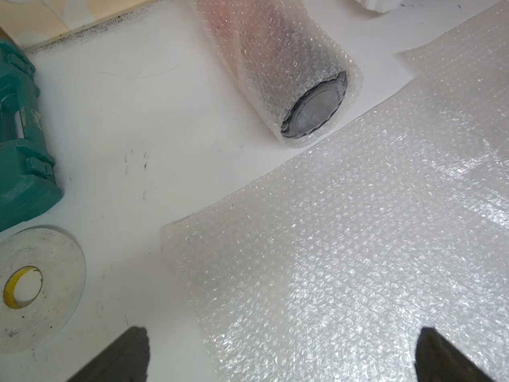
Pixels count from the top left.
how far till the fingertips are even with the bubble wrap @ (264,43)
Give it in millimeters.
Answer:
about 270 mm
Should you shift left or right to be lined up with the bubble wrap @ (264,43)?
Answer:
left
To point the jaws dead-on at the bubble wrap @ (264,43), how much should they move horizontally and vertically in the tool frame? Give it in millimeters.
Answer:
left 19 mm, up 86 mm
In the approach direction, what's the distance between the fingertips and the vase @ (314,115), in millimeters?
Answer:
about 259 mm
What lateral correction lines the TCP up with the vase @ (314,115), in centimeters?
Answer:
right 4 cm
